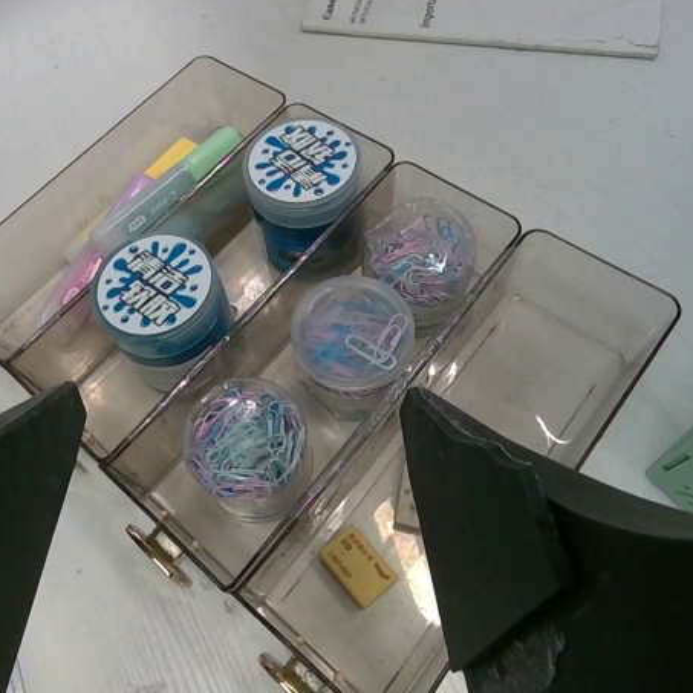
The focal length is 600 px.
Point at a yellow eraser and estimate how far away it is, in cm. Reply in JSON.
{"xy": [358, 563], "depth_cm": 28.5}
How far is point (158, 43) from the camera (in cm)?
49.4
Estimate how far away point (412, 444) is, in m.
0.14
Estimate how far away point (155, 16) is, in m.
0.51
